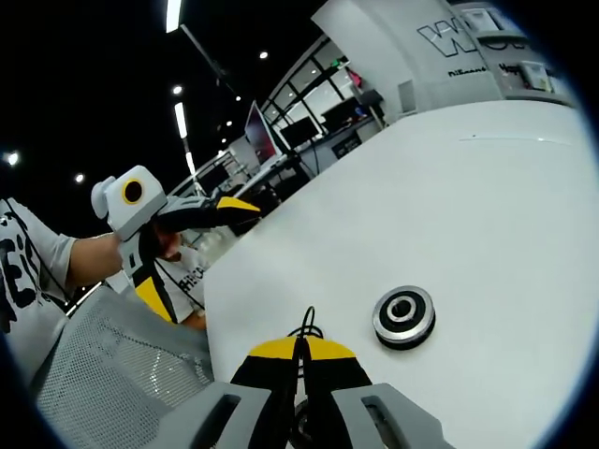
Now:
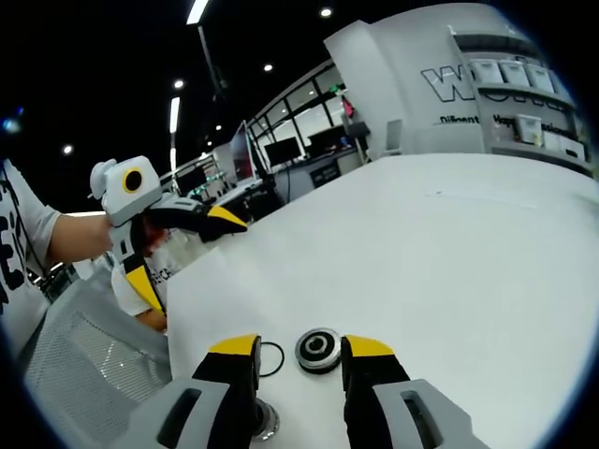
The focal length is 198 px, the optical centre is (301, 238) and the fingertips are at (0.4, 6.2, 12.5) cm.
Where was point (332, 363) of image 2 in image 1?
[425, 330]
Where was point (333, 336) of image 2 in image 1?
[423, 296]
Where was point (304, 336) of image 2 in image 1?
[383, 298]
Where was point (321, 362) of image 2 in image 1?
[410, 332]
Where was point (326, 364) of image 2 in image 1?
[417, 334]
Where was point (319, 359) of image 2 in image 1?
[407, 329]
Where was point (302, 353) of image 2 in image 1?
[383, 321]
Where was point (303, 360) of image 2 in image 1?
[385, 331]
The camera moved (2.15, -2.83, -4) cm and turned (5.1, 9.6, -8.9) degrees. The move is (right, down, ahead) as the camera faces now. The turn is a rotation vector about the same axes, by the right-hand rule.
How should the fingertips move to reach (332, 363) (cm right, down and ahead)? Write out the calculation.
In image 1: (425, 330)
Lens distortion: too large to triangulate
Depth by eye ≈ 13.5 cm
Right of the camera ≈ 2.5 cm
Down from the camera ≈ 10.0 cm
Offset = (right, down, depth) - fingertips = (2.5, 10.0, 13.5) - (0.4, 6.2, 12.5) = (2.1, 3.8, 1.0) cm
Between the fingers? no
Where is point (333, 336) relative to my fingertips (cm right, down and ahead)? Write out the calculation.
In image 1: (423, 296)
Lens distortion: too large to triangulate
Depth by eye ≈ 15.4 cm
Right of the camera ≈ 2.8 cm
Down from the camera ≈ 8.4 cm
Offset = (right, down, depth) - fingertips = (2.8, 8.4, 15.4) - (0.4, 6.2, 12.5) = (2.4, 2.2, 2.9) cm
Between the fingers? no
